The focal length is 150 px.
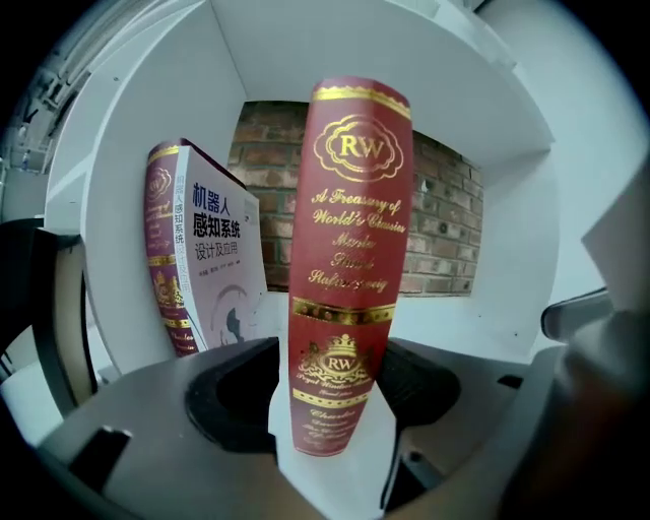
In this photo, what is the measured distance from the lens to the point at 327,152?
62 mm

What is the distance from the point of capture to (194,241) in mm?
102

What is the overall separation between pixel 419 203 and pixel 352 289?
447mm

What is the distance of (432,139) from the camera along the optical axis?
1.158 feet

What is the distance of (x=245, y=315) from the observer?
0.190 metres

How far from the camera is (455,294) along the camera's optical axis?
1.481 feet

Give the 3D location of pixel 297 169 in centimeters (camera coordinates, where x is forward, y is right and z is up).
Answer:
(33.3, -7.0, 22.2)

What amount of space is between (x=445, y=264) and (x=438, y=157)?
0.344 meters

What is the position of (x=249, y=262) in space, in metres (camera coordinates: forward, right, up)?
(0.218, -0.116, -0.001)

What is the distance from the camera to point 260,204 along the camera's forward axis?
336mm

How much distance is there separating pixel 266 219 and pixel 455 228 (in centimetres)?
56.7

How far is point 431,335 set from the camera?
346 mm

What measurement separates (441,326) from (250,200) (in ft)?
1.786

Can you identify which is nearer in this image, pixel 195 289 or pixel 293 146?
pixel 195 289

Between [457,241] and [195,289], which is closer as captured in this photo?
[195,289]

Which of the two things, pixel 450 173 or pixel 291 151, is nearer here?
pixel 291 151

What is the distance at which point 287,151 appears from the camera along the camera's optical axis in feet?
1.057

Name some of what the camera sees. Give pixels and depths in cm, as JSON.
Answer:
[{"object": "leaning books", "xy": [207, 254], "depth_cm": 12.2}]
